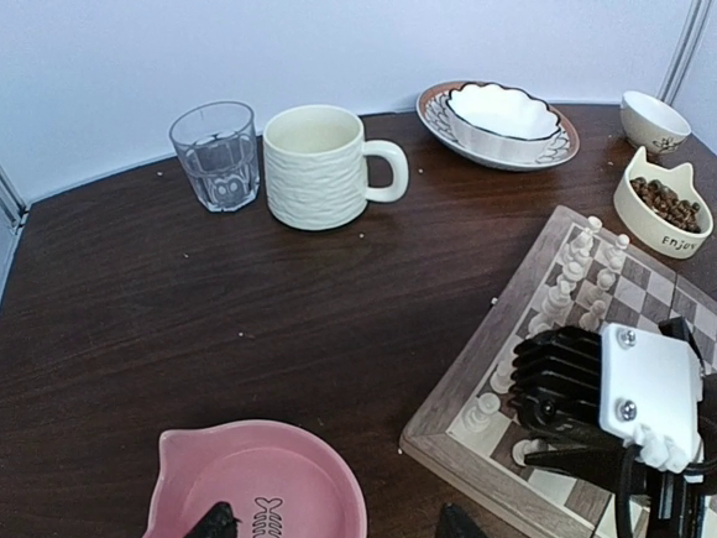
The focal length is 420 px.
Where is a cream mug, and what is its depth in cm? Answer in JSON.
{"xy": [315, 165], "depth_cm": 32.8}
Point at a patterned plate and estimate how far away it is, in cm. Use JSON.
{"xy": [435, 118], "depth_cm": 44.1}
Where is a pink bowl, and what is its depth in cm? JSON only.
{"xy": [284, 489], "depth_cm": 24.8}
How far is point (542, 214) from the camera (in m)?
0.40
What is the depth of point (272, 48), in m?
0.43
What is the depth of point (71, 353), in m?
0.32
